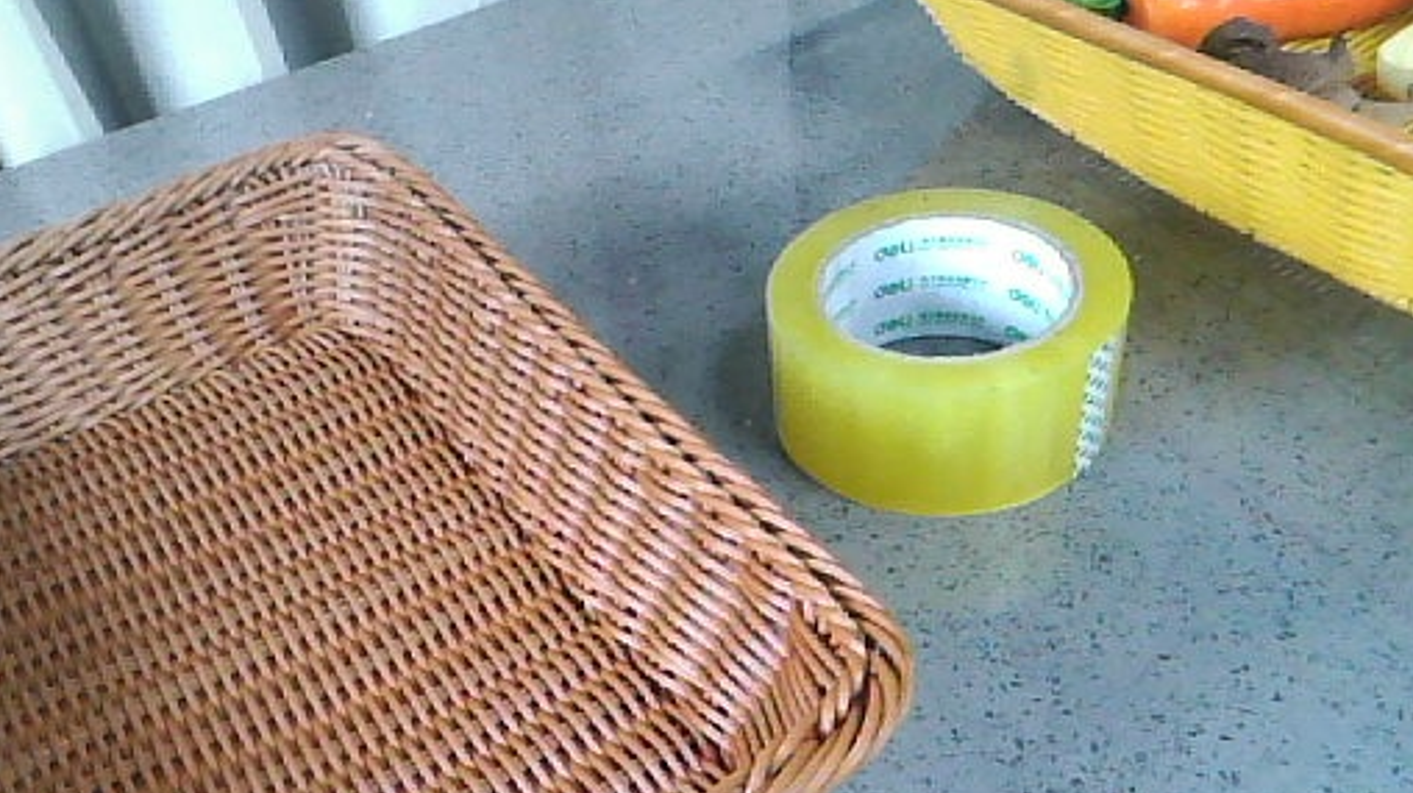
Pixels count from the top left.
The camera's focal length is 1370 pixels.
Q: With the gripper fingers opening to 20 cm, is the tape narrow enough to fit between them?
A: Yes.
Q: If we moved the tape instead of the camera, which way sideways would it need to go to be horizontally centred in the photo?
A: left
